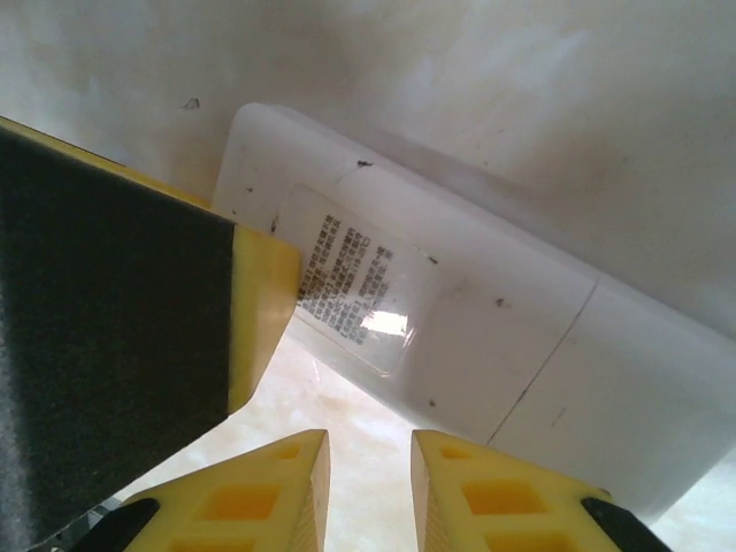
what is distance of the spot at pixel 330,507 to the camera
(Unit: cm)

15.2

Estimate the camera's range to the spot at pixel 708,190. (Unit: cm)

8.7

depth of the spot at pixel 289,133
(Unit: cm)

11.0

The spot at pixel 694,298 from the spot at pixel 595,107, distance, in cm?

4.4

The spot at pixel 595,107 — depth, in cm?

9.2

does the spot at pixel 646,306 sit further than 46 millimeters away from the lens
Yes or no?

Yes.

